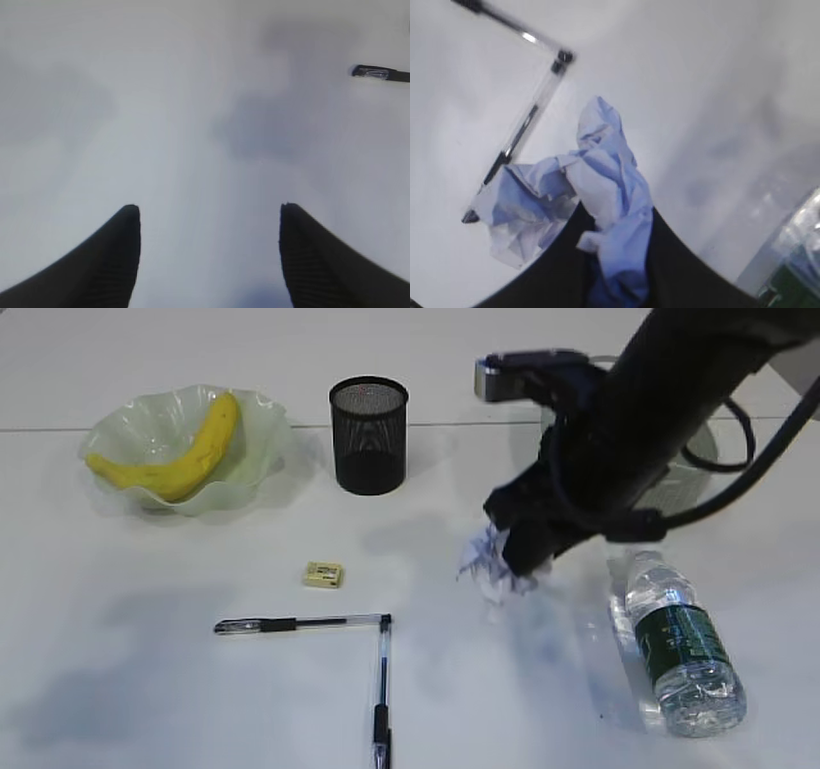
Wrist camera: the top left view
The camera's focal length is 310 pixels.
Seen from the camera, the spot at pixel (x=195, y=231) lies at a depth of 30.5cm.
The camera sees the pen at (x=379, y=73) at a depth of 33.5cm.
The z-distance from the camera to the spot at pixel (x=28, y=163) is 29.0cm.
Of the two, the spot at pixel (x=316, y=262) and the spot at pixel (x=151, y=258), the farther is the spot at pixel (x=151, y=258).
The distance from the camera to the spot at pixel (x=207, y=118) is 31.4cm.
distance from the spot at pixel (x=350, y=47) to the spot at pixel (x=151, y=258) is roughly 29.7cm
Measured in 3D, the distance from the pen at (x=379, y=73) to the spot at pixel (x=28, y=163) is 36.0cm.
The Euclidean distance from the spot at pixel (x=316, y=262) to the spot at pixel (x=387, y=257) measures 30.3cm.
